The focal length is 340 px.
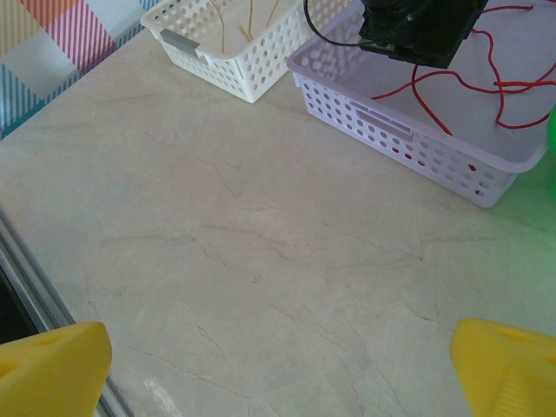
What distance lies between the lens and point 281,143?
0.422 metres

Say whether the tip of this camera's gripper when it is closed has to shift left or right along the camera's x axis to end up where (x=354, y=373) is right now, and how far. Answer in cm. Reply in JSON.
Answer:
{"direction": "right", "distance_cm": 6.6}

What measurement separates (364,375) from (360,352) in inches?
0.72

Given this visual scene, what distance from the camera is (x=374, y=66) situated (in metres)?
0.445

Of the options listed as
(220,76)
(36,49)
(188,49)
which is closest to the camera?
(188,49)

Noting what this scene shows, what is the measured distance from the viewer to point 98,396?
0.091 m

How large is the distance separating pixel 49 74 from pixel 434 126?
64.6 cm

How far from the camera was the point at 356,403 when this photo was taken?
27.2 centimetres

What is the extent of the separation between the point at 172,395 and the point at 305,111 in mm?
349

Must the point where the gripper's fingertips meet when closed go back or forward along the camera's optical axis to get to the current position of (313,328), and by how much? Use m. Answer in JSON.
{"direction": "forward", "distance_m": 0.215}

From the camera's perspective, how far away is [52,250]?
42.3 centimetres

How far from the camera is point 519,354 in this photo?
70mm

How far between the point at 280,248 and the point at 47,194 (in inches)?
13.89

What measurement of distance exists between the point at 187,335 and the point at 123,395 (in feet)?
0.255

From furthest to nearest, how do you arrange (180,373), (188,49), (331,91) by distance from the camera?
1. (188,49)
2. (331,91)
3. (180,373)

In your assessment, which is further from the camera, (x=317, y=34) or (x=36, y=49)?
(x=36, y=49)

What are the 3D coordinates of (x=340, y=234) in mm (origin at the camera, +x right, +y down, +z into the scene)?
(67, 25, 346)

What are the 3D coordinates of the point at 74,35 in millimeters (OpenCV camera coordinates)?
(-358, -313, 606)

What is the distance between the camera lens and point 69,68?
2.057 feet

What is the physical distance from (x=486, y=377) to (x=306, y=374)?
0.773 ft

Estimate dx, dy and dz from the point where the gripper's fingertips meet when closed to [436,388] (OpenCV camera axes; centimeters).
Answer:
(12.6, 10.5, 17.3)

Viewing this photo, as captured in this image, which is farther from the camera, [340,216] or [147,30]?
[147,30]

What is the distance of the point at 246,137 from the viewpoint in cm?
44.0

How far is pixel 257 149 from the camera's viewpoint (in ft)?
1.397

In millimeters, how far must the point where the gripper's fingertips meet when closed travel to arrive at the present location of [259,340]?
238

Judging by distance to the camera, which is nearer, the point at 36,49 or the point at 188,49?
the point at 188,49

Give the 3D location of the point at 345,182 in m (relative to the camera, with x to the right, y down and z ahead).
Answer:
(0.078, -0.030, 0.375)
